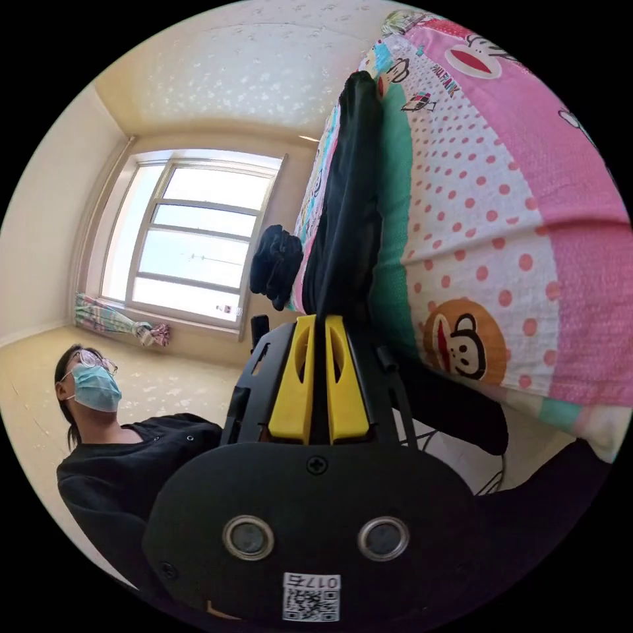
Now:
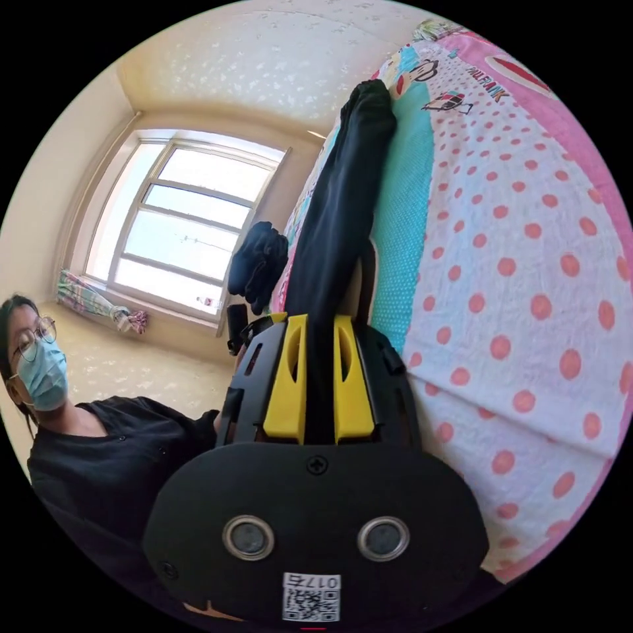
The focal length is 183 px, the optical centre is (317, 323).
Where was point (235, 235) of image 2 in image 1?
[245, 243]
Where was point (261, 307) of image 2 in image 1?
[282, 303]
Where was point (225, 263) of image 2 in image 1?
[239, 271]
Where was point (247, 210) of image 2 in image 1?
[254, 218]
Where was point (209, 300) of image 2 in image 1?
[228, 307]
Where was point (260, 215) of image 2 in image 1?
[267, 221]
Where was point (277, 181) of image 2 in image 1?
[278, 188]
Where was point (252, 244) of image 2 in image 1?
[268, 246]
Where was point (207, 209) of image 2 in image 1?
[215, 222]
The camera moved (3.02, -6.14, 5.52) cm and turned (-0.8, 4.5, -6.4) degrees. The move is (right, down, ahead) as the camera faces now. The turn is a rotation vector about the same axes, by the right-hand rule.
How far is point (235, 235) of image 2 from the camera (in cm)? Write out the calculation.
In image 1: (245, 243)
Lens distortion: too large to triangulate
Depth by eye ≈ 154.8 cm
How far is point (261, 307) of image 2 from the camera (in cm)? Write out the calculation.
In image 1: (282, 303)
Lens distortion: small
Without the rotation = (282, 303) rotated by (0.8, -4.5, 6.4) degrees = (269, 295)
Shift in y = 295 - 307 = -12 px
Pixels from centre = 295 - 323 = -28 px
Depth = (focal length × move down - pixels from centre × move ahead) / shift = (183 × (-6.14) - (-28) × 5.52) / (-12) = (-1123.62 - (-154.56)) / (-12) = -969.06 / (-12) = 80.8 cm
